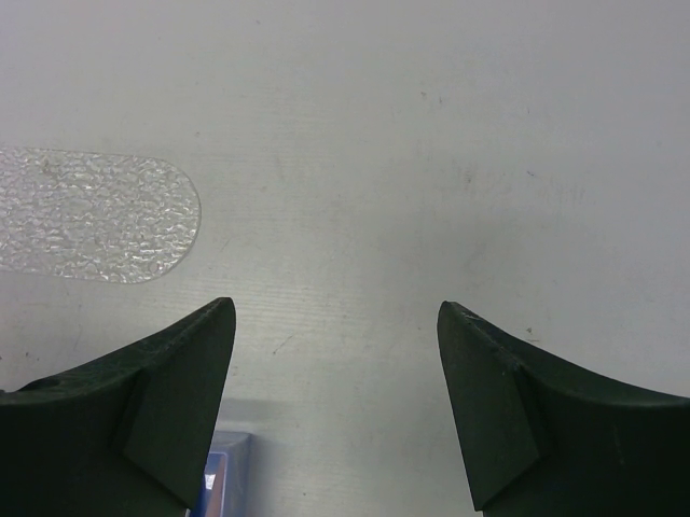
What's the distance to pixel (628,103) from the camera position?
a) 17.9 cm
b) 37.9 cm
b)

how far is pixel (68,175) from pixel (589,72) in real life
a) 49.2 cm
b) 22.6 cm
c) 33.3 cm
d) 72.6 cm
a)

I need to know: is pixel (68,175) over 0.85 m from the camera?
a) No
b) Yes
a)

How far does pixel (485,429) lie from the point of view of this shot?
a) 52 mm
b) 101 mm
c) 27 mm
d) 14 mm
b)

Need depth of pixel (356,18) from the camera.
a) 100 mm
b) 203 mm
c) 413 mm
c)

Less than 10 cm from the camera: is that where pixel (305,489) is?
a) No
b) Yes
a)

